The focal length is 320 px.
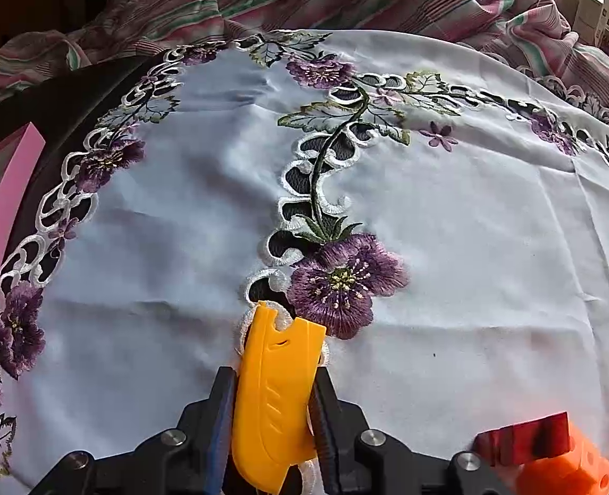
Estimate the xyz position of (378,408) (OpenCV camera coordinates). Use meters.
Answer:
(0.033, 0.066, 0.121)

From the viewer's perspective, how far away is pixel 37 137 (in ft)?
0.723

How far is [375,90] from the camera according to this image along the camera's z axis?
0.830 feet

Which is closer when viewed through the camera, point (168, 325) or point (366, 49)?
point (168, 325)

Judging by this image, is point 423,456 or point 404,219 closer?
point 423,456

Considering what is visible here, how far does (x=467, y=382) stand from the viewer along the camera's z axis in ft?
0.414

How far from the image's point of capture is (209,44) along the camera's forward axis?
1.056 ft

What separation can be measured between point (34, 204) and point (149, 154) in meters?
0.104

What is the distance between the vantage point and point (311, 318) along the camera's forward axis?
143mm

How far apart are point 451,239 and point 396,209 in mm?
36

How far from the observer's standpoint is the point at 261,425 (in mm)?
97

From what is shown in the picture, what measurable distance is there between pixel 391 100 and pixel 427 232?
13.5cm

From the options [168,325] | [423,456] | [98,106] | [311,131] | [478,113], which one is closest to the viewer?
[423,456]

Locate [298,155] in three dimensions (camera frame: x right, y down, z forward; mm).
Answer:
(-3, -60, 203)

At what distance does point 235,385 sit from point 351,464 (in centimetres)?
5.4

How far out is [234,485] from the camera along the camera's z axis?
0.100m

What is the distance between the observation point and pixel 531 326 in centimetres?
14.0

